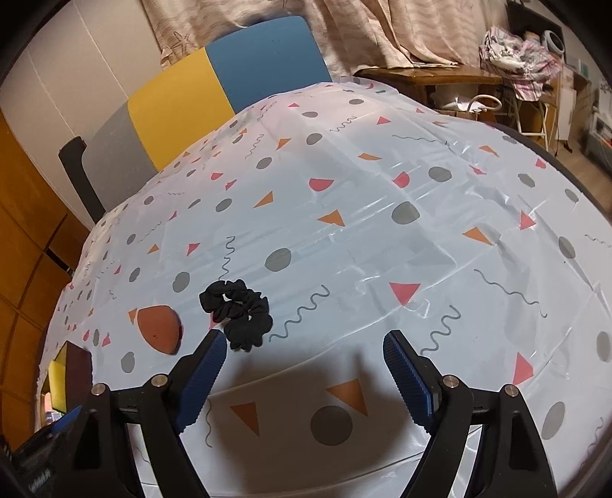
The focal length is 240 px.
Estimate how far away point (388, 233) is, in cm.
21.8
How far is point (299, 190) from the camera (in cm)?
30.2
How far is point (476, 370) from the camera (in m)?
0.13
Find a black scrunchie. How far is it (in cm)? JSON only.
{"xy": [239, 313], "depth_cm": 19.9}
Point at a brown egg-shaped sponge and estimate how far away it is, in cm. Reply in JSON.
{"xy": [158, 327], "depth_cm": 20.1}
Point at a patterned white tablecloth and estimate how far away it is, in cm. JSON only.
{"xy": [382, 229], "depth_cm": 22.3}
